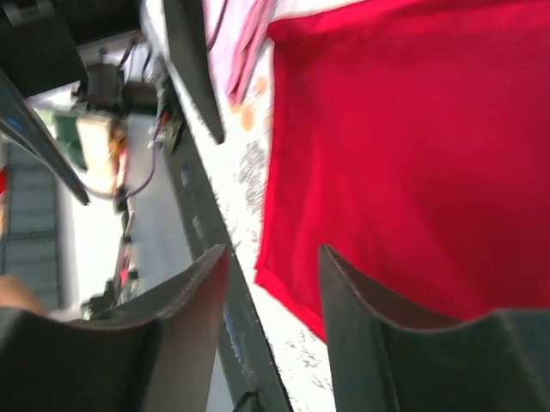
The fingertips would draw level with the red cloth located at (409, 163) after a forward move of 62 mm.
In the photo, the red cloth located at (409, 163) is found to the right of the gripper.
